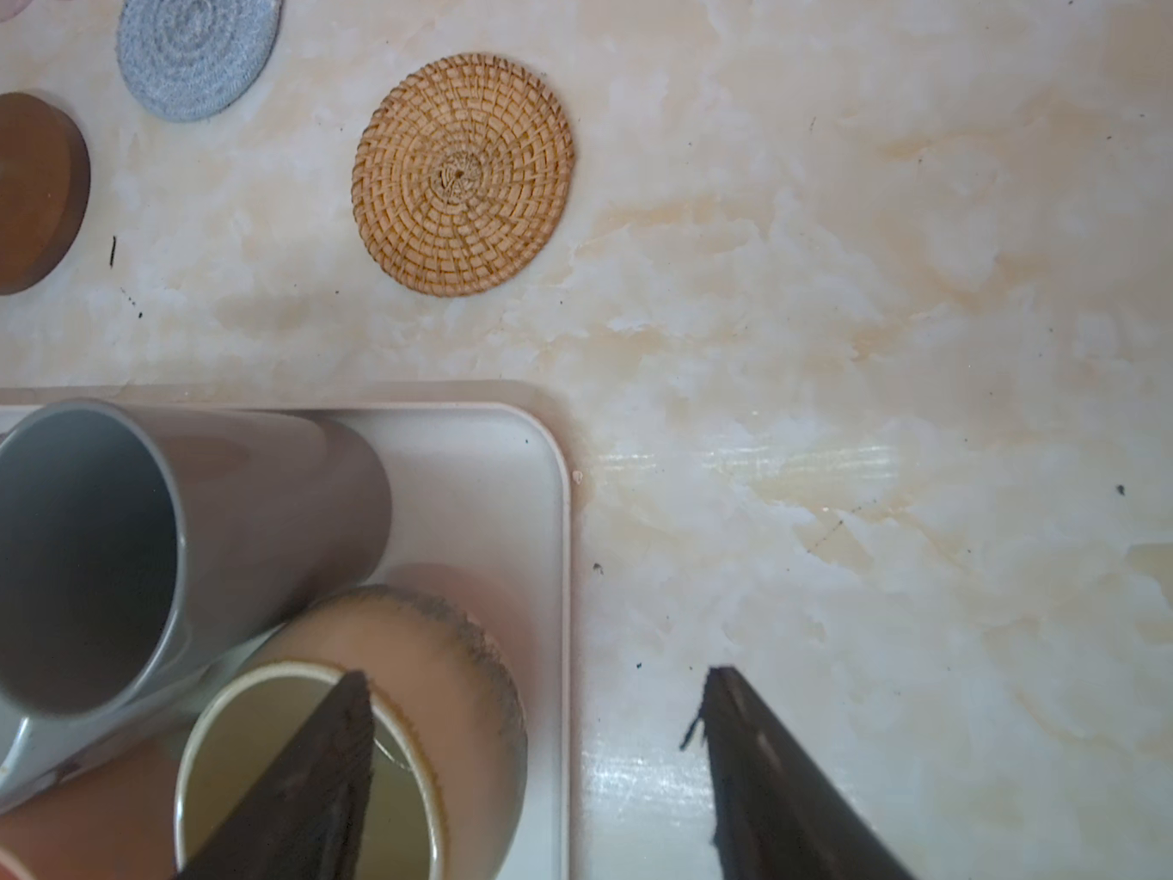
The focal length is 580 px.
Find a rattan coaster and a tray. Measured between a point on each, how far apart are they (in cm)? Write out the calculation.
Rattan coaster: at (462, 171), depth ~ 26.5 cm
Tray: at (473, 458), depth ~ 25.0 cm
Difference in the image plane ~ 12.1 cm
Depth difference = 26.5 - 25.0 = 1.5 cm
Distance = sqrt(difference in the image plane**2 + depth difference**2) = sqrt(12.1**2 + 1.5**2) = 12.2 cm
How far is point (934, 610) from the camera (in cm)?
20.6
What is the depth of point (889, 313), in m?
0.221
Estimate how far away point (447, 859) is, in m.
0.149
